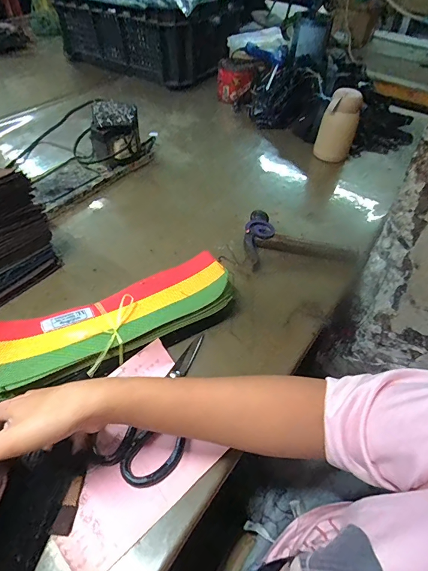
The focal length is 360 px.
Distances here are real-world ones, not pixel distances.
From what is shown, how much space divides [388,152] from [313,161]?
183 mm

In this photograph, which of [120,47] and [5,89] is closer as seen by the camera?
[120,47]

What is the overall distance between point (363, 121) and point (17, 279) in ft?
2.679

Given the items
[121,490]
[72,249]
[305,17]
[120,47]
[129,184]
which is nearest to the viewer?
[121,490]

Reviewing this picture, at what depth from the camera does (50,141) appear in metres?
0.803

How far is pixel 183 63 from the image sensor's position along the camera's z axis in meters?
1.003

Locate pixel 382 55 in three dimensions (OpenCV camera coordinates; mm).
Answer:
(612, -837, 1297)

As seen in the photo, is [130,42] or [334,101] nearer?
[334,101]

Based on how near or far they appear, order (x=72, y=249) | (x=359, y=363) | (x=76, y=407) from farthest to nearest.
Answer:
(x=359, y=363)
(x=72, y=249)
(x=76, y=407)

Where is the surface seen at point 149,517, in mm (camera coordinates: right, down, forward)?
(-63, 227, 348)

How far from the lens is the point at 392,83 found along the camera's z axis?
100.2 centimetres

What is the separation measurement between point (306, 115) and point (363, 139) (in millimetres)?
152

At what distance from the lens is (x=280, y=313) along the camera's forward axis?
533 mm

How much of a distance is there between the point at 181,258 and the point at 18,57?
1.211m

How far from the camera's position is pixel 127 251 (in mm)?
597

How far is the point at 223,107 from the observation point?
38.71 inches

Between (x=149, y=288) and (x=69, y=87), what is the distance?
1.206 m

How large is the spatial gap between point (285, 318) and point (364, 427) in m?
0.258

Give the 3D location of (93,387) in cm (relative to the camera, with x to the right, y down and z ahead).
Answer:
(-10.5, 9.0, 31.2)

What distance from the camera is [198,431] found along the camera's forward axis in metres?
0.316

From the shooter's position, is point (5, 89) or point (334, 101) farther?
point (5, 89)

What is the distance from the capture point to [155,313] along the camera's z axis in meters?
0.463

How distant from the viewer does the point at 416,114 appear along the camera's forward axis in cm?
95.6
